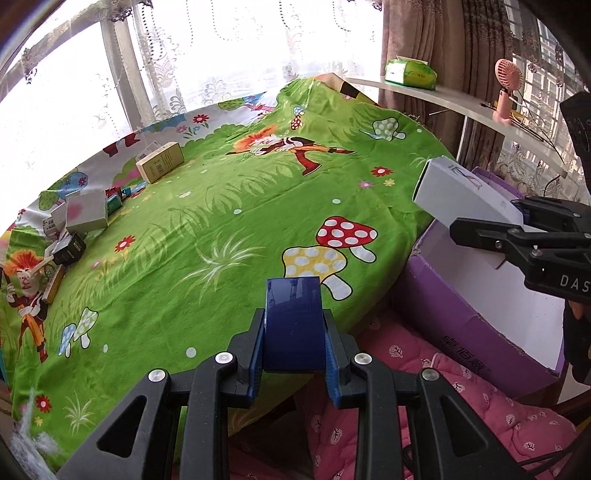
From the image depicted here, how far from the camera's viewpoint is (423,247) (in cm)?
20.3

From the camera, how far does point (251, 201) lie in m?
0.291

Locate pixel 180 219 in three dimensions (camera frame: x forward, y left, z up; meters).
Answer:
(0.291, 0.157, 0.050)

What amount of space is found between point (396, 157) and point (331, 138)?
135 millimetres

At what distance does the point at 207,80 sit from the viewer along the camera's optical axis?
18.95 inches

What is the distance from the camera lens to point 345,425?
6.49 inches

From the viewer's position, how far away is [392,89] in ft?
1.453

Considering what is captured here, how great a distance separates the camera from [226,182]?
0.338 meters

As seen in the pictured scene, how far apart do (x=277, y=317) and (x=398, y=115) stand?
0.444m

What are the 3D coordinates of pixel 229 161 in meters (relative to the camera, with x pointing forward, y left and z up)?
(0.395, 0.118, 0.177)

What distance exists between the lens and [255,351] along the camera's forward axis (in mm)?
83

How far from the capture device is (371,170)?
0.314 meters

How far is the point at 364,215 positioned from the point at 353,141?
0.664 ft

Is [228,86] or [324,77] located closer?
[324,77]

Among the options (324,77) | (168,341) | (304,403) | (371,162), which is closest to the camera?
(168,341)

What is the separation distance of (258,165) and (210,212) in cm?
13.0

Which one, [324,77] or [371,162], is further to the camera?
[324,77]
